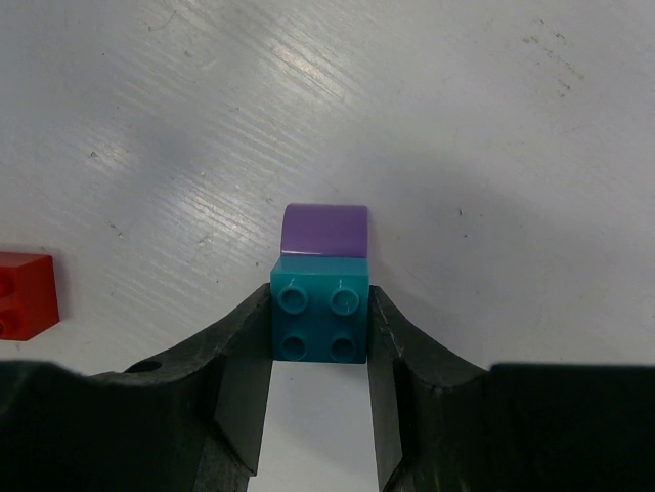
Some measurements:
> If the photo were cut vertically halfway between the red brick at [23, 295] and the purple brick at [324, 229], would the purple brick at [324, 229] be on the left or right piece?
right
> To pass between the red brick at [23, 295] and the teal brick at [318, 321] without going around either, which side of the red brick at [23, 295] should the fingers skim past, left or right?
right
